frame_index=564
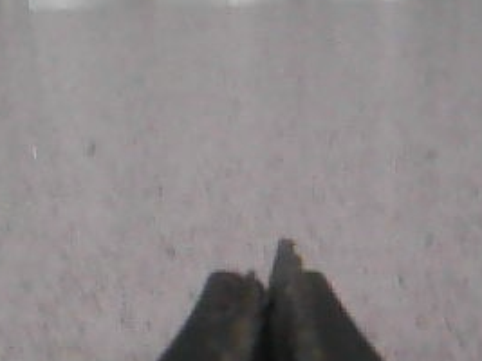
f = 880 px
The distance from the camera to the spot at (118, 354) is 32.1 cm.
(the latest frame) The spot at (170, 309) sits 34.3 cm from the camera.
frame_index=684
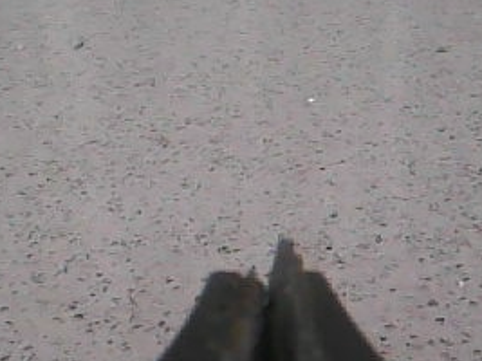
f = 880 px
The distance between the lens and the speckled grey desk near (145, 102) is 38.6 cm.
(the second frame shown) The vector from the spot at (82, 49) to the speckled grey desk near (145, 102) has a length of 7.8 cm.
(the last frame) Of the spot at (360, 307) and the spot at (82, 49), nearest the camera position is the spot at (360, 307).
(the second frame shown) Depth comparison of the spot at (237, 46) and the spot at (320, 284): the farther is the spot at (237, 46).
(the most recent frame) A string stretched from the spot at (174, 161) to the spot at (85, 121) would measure 5.5 cm.
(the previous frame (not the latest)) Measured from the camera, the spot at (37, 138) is 50.6 cm away.
